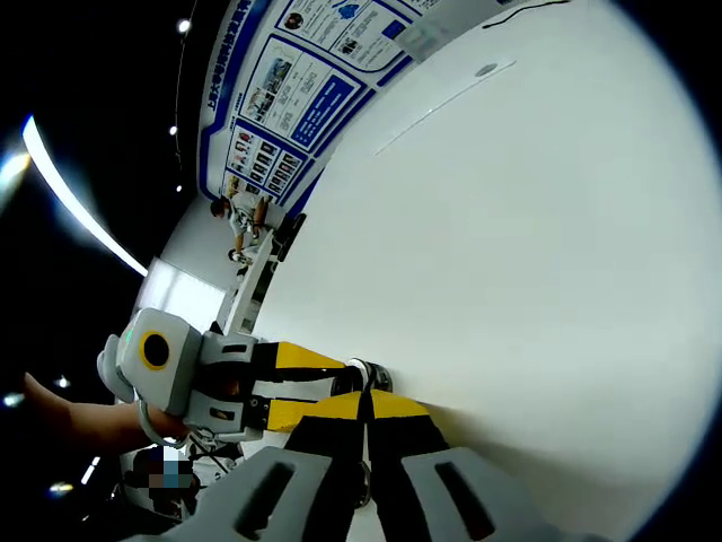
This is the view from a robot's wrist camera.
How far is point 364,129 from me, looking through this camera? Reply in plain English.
Measured from the camera, point 364,129 is 0.62 meters away.
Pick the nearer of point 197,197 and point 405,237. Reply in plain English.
Between point 405,237 and point 197,197, the nearer to the camera turns out to be point 405,237.
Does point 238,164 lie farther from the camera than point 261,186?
no
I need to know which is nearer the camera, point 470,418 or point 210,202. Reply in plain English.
Of point 470,418 and point 210,202, the shallower in depth is point 470,418.
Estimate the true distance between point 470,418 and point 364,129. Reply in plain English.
distance from point 470,418 to point 364,129 is roughly 0.75 meters
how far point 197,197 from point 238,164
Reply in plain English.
The distance of point 197,197 from point 238,164 is about 1.73 meters.
